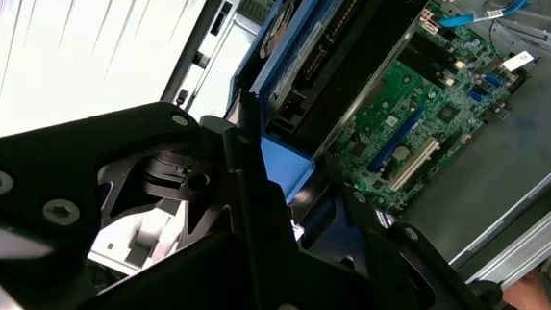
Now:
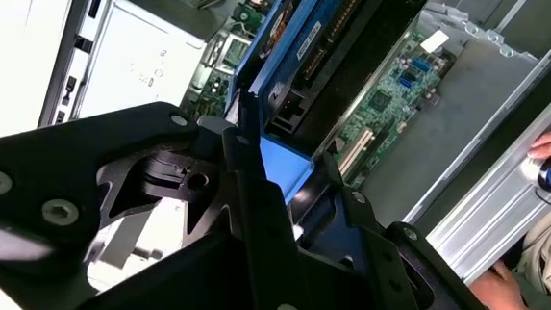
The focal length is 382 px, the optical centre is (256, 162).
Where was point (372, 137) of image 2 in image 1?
[438, 147]
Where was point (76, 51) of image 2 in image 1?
[192, 66]
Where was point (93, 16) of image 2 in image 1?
[215, 34]
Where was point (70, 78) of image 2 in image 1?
[182, 91]
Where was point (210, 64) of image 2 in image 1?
hidden
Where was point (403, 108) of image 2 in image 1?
[469, 120]
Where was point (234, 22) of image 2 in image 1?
hidden
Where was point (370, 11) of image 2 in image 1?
moved
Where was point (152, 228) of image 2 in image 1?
hidden
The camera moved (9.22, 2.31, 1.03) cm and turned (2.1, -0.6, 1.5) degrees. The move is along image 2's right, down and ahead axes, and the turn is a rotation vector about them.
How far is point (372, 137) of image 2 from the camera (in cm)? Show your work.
In image 1: (438, 147)
Lens distortion: small
Corrected for the turn = (438, 147) rotated by (-2.1, 0.6, -1.5) degrees = (442, 156)
Disparity in x = 442 − 372 = 70 px
Pixels from centre = 442 − 256 = 186 px
Depth = (focal length × move right − pixels from centre × move ahead) ÷ disparity = (382 × 9.22 − 186 × 1.03) ÷ 70 = (3522.04 − 191.58) ÷ 70 = 3330.46 ÷ 70 = 47.6 cm
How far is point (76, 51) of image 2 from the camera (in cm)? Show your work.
In image 1: (192, 66)
Lens distortion: small
Corrected for the turn = (192, 66) rotated by (-2.1, 0.6, -1.5) degrees = (194, 83)
Disparity in x = 194 − 76 = 118 px
Pixels from centre = 194 − 256 = -62 px
Depth = (focal length × move right − pixels from centre × move ahead) ÷ disparity = (382 × 9.22 − (-62) × 1.03) ÷ 118 = (3522.04 − (-63.86)) ÷ 118 = 3585.9 ÷ 118 = 30.4 cm
